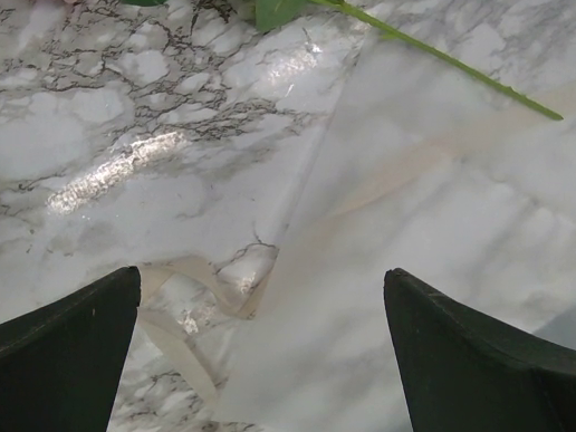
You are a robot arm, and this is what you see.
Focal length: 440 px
Question: Looking at this photo, would you say the surface at (x=540, y=74) is nearer to the camera than the surface at (x=26, y=27)?
Answer: no

Question: How far away does the surface at (x=63, y=246) sit from the point where this was shot?
Answer: ~0.30 m

Question: Please tell me the depth of the surface at (x=316, y=414) as seen from the camera.
Answer: ~0.37 m

